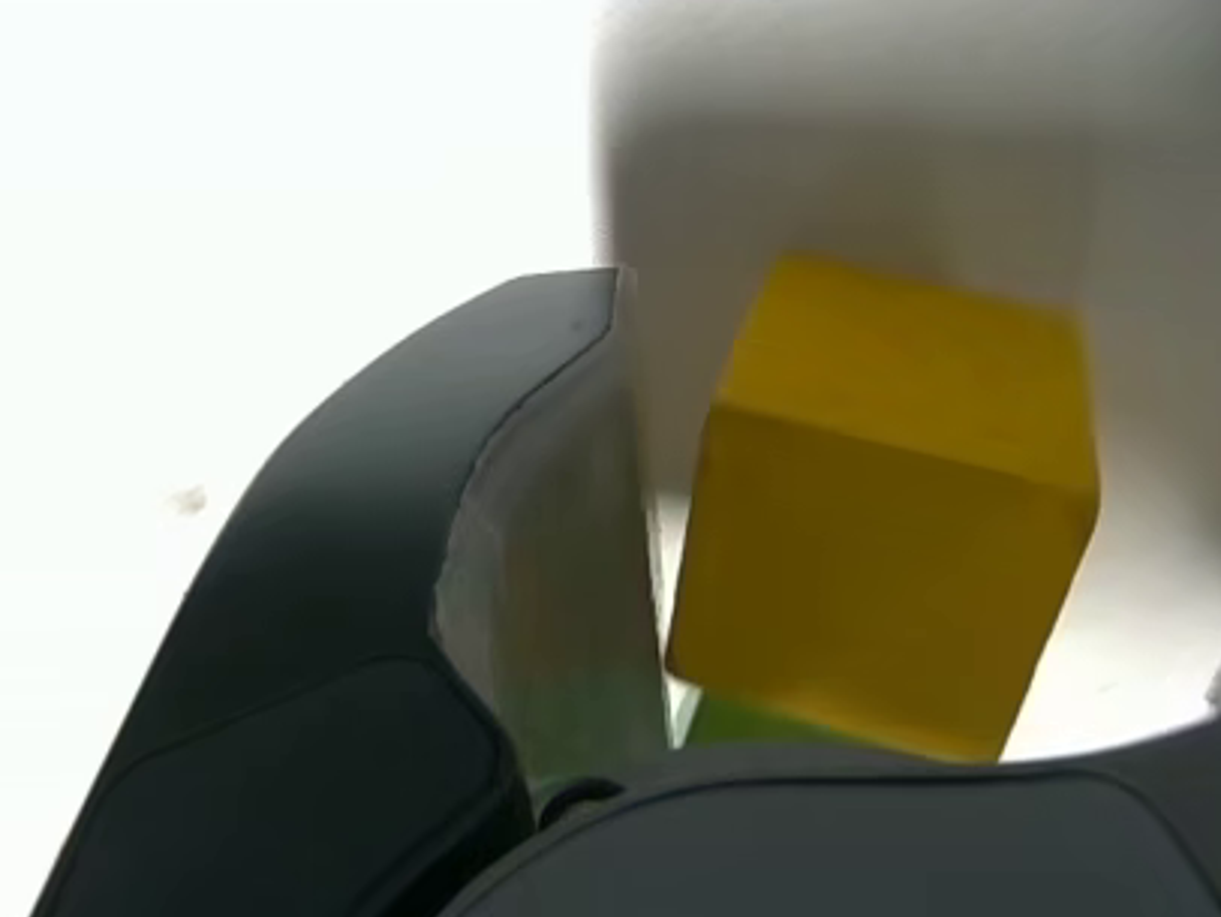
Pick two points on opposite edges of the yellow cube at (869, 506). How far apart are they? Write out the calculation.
True size ≈ 3.7 cm
Endpoints: (699, 469), (1081, 553)
Apparent size = sqrt((1081 - 699)^2 + (553 - 469)^2) = 391 px
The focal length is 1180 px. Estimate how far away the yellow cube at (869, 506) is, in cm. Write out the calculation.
Depth = focal length * true size / apparent size = 1180 * 3.7 / 391 = 11.2 cm
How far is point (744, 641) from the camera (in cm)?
12.3
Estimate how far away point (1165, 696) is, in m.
0.17
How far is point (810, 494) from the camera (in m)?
0.12
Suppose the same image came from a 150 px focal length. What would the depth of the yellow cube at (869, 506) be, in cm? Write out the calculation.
Depth = focal length * true size / apparent size = 150 * 3.7 / 391 = 1.4 cm
